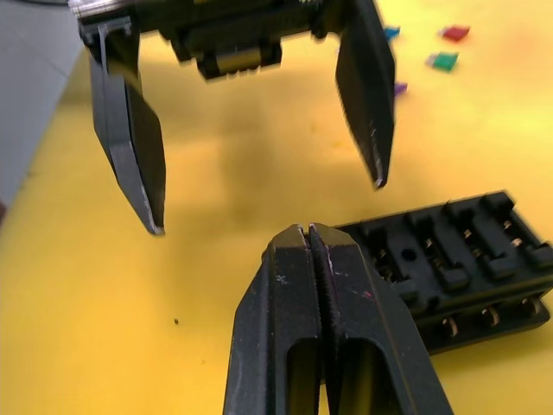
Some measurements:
In the comparison between point (x=410, y=82) and point (x=365, y=28), the closer to the camera is point (x=365, y=28).
The straight-line distance between point (x=125, y=99) and point (x=288, y=303) is 0.084 m.
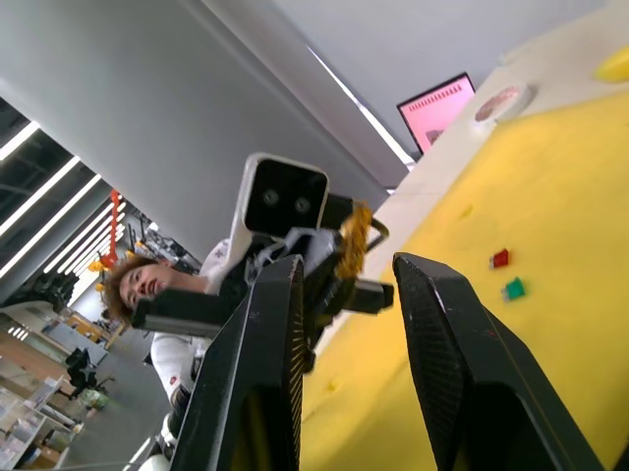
In the comparison between point (x=295, y=201) and point (x=286, y=279), the closer to the camera is point (x=286, y=279).
The straight-line distance between point (x=286, y=279) and point (x=537, y=86) is 0.710 m.
